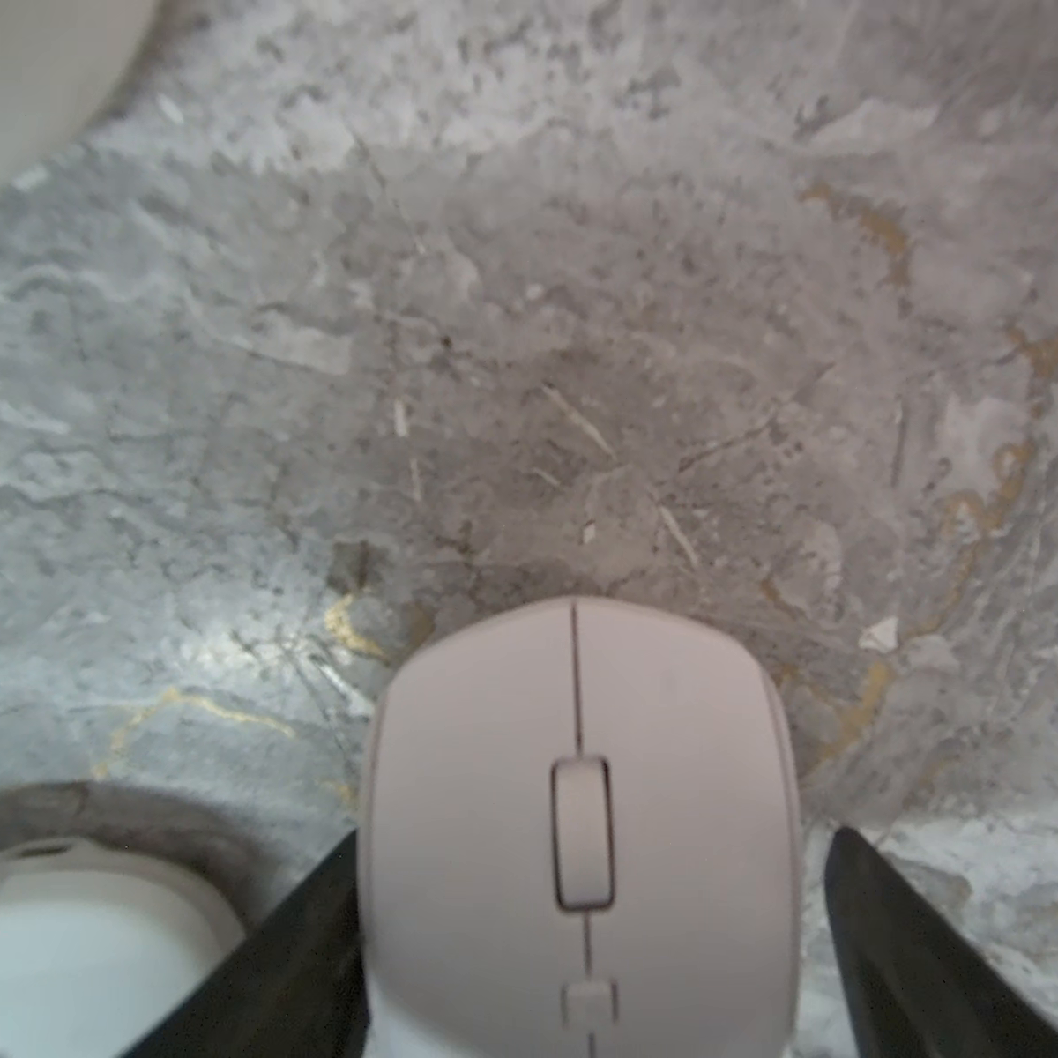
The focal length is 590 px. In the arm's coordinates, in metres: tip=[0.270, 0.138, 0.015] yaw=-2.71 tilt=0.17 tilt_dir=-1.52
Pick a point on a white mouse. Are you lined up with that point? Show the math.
White mouse: at (581, 835)
Going straight down, the gripper lands at: (610, 826)
Error right in the image ≈ -0.005 m
Error up in the image ≈ 0.023 m
Image right, in the arm's axes = (cos(yaw), sin(yaw)) = (cos(-2.71), sin(-2.71)) = (-0.908, -0.418)
Image up, in the arm's axes = (-sin(yaw), cos(yaw)) = (0.418, -0.908)
Move = error right × image right + error up × image up = -0.005 × (-0.908, -0.418) + 0.023 × (0.418, -0.908) = (0.014, -0.019) m
New position = tip + move = (0.270, 0.138) + (0.014, -0.019) = (0.284, 0.119) m
Distance to move = √(0.014² + (-0.019)²) = 0.024 m
Lined up (within 0.02 m)? 0.024 ≥ 0.02, so no
